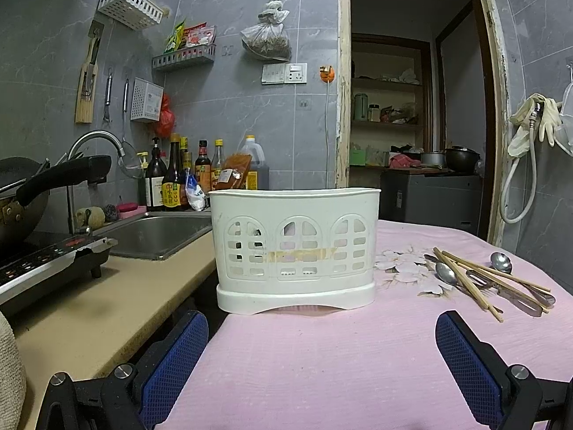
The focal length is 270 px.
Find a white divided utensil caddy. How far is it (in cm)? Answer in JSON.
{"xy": [284, 247], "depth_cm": 26.3}
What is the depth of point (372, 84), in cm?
204.3
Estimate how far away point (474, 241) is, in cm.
55.4
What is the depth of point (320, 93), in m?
0.91
